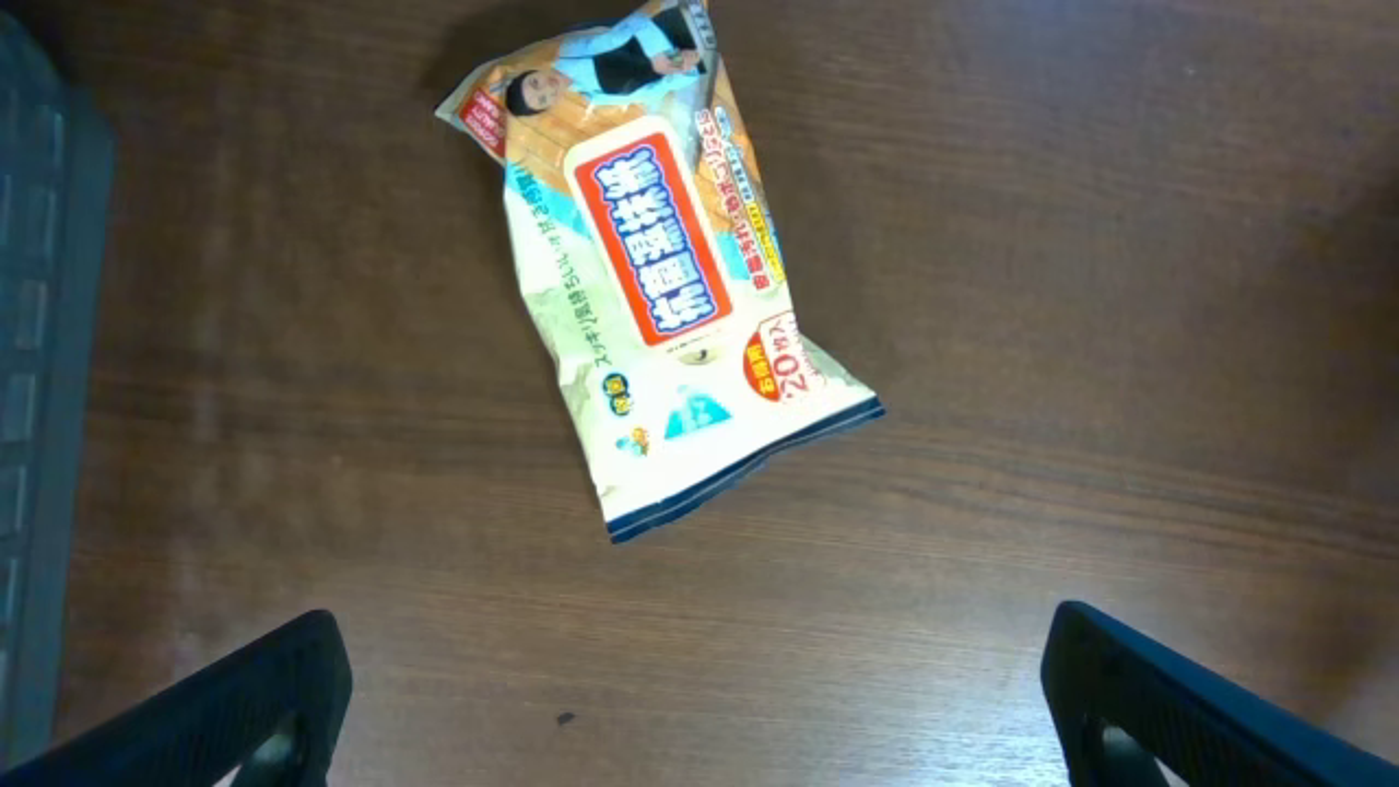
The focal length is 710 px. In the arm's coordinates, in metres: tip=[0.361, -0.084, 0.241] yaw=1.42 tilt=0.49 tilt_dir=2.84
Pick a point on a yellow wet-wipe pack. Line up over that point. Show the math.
Yellow wet-wipe pack: at (696, 383)
Spot straight below the gripper: (658, 481)
Gap right in the picture ≈ 0.016 m
Gap up in the picture ≈ 0.045 m
Picture right, in the arm's axes = (cos(yaw), sin(yaw)) = (cos(1.42), sin(1.42)) = (0.150, 0.989)
Picture up, in the arm's axes = (-sin(yaw), cos(yaw)) = (-0.989, 0.150)
Move = gap right · picture right + gap up · picture up = 0.016 · (0.150, 0.989) + 0.045 · (-0.989, 0.150) = (-0.042, 0.023) m
New position = tip + move = (0.361, -0.084) + (-0.042, 0.023) = (0.319, -0.061) m
Length of the move = √((-0.042)² + 0.023²) = 0.048 m
Lined up to begin with (within 0.02 m)? 0.048 ≥ 0.02, so no
